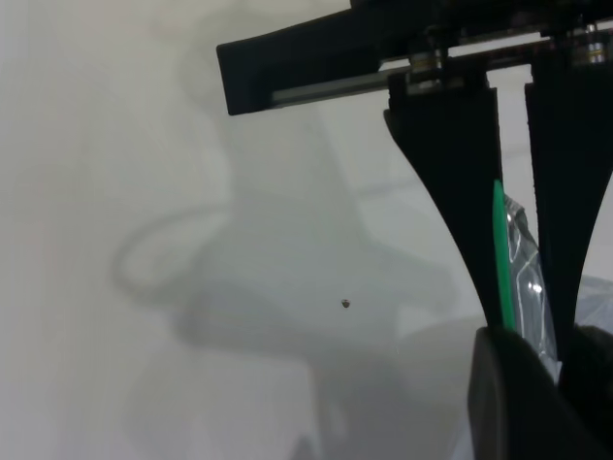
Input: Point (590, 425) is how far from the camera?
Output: Point (590, 425) has a depth from the camera of 10.6 centimetres.
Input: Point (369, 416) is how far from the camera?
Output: Point (369, 416) has a depth from the camera of 29.4 centimetres.
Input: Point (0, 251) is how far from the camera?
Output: Point (0, 251) has a depth from the camera of 30.2 centimetres.
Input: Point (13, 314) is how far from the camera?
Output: Point (13, 314) has a depth from the camera of 29.0 centimetres.
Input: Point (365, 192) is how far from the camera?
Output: Point (365, 192) has a depth from the camera of 34.7 centimetres.
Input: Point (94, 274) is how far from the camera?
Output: Point (94, 274) has a depth from the camera of 30.4 centimetres.
